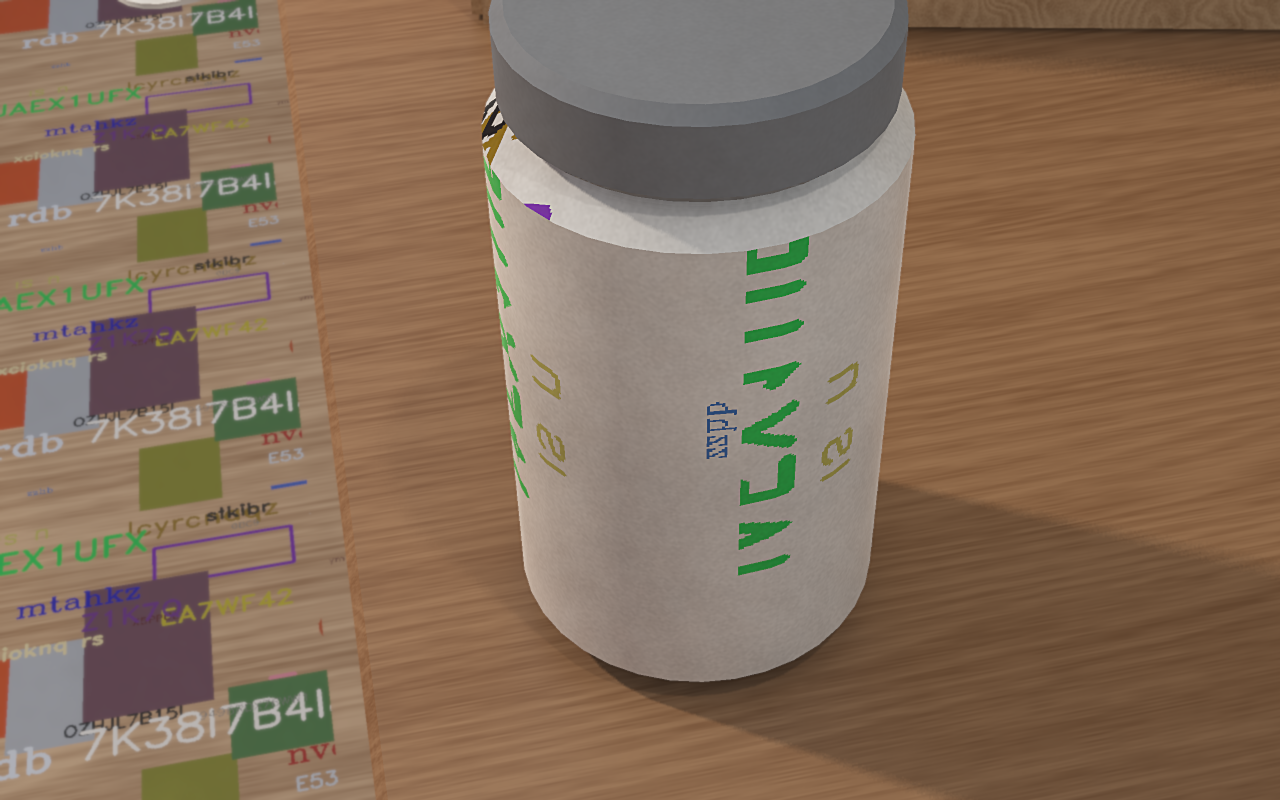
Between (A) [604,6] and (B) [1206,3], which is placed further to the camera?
(B) [1206,3]

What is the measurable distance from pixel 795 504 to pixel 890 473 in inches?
2.77

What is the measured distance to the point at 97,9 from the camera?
2048 mm

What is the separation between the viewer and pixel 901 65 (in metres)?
0.231

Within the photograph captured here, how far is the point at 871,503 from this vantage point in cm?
28.5

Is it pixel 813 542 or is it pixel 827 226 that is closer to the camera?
pixel 827 226

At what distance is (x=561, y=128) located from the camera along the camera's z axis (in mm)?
222

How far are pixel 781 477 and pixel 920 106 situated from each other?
0.186 meters

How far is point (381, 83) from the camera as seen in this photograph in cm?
42.9

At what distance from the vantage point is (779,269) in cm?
22.9

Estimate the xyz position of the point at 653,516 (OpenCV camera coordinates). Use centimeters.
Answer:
(0.2, 1.7, 26.1)

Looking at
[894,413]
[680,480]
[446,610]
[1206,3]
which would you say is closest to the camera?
[680,480]

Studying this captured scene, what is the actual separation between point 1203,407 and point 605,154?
6.64 inches

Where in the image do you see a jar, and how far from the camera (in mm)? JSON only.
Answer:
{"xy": [697, 313], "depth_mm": 232}

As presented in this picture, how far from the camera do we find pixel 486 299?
0.368 meters

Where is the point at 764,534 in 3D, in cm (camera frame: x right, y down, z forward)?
(1.9, 2.0, 26.4)

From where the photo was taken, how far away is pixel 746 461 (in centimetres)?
25.2

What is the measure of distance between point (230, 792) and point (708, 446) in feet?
3.563
